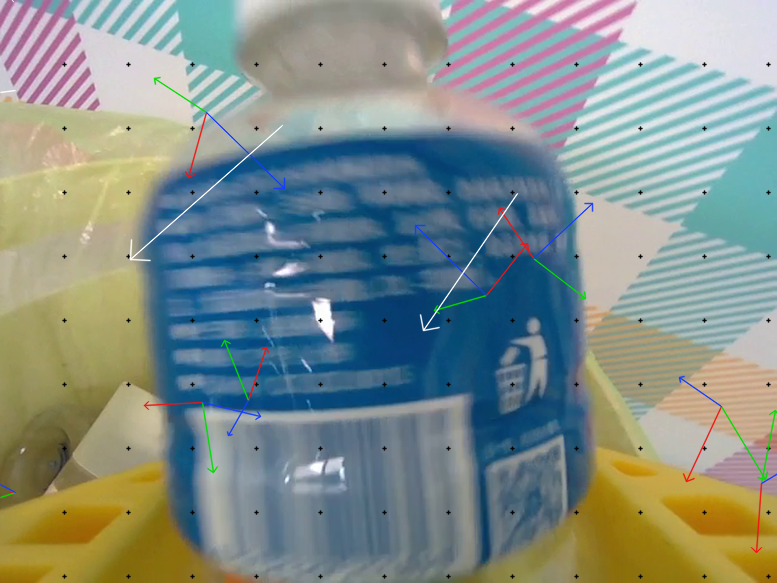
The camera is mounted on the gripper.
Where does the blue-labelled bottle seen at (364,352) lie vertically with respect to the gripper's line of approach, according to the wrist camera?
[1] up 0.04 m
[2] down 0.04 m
[1] up 0.04 m
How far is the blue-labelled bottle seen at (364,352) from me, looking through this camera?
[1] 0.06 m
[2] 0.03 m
[1] 0.06 m
